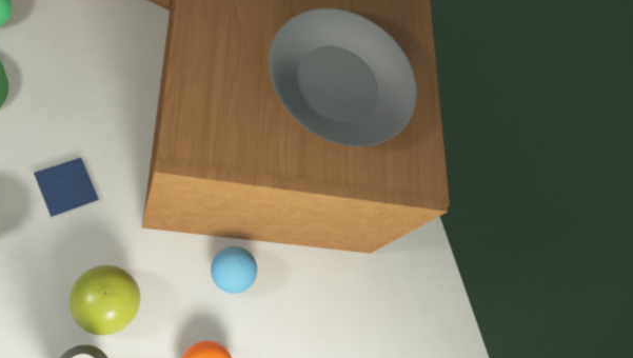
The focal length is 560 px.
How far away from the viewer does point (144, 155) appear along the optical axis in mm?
711

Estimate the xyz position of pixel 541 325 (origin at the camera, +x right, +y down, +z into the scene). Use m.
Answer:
(0.695, 0.455, 1.802)

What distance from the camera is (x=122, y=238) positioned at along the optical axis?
26.11 inches

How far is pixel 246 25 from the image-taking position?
1.995ft

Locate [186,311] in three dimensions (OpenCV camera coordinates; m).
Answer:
(-0.156, 0.159, 0.660)

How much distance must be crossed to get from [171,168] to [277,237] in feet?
0.736

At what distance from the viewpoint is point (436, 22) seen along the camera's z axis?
6.987 ft

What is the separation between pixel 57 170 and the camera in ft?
2.158

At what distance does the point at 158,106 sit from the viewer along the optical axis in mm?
728

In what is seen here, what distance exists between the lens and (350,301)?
0.739 metres

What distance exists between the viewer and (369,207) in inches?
23.65

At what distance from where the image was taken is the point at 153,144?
0.706 meters

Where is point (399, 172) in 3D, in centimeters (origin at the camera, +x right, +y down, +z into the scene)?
(8.8, -0.7, 60.8)
